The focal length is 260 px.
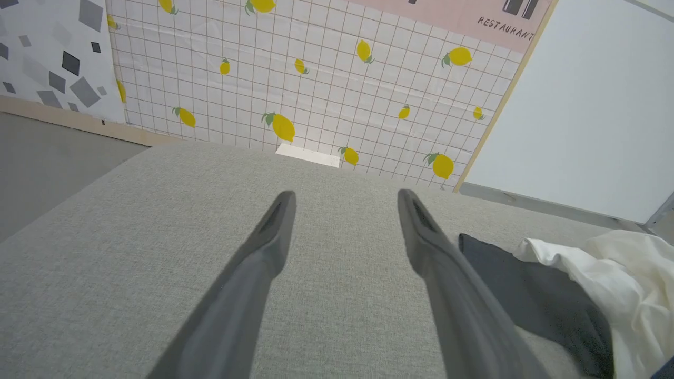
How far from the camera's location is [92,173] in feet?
2.755

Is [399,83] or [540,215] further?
[399,83]

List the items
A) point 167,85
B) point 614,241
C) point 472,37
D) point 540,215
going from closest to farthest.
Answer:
point 614,241, point 540,215, point 472,37, point 167,85

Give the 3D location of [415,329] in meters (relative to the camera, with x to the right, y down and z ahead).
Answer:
(0.065, 0.122, 0.208)

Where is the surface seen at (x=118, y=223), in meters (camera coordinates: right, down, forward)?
(-0.211, 0.043, 0.248)

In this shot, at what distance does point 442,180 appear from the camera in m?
0.994

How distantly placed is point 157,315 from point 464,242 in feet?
1.036

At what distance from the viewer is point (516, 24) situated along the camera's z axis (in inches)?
28.57

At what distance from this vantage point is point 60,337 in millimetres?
157

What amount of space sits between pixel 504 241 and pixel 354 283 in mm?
237

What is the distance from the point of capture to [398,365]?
0.601 ft

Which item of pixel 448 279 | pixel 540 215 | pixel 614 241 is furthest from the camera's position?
pixel 540 215

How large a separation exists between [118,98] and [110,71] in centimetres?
9.6

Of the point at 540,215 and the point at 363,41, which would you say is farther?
the point at 363,41

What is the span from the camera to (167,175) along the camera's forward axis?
330 millimetres

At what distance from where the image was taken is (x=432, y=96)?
2.746ft

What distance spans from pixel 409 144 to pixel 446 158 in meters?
0.149

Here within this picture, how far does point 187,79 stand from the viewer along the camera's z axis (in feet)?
2.812

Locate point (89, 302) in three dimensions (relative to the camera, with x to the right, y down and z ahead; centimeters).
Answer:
(-17.9, 9.0, 18.0)

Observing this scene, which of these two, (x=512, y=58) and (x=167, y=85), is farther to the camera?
(x=167, y=85)

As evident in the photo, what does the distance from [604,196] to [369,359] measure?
5.351ft

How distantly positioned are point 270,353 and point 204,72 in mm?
906

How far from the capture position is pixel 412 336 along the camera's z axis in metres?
0.203
